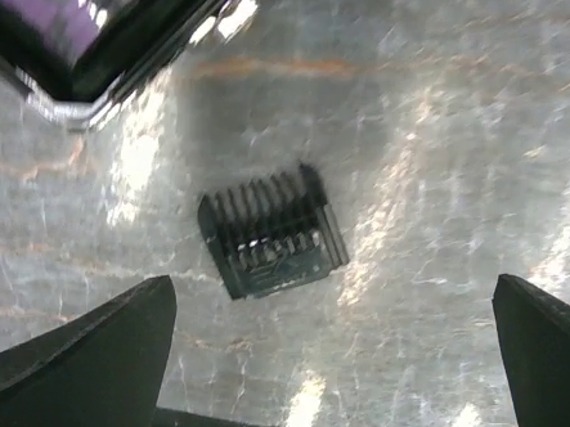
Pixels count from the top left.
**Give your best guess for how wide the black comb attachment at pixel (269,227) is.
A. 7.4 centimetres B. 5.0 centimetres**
B. 5.0 centimetres

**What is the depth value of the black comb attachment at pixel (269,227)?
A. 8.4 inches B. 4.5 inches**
A. 8.4 inches

